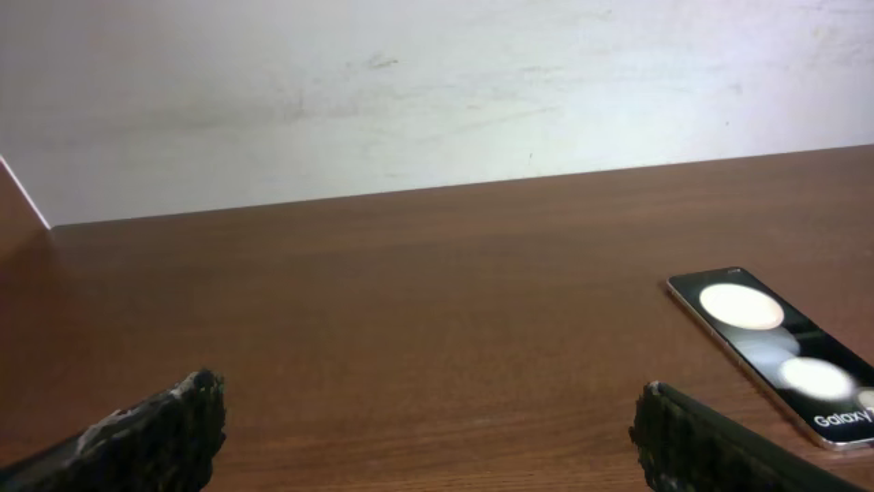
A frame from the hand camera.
Tell me the along-axis distance from the gripper's tips to the black phone near (809, 371).
Options: 10.9cm | 15.4cm
15.4cm
can u tell if the black phone near (809, 371) is left or right of gripper
Options: left | right
right
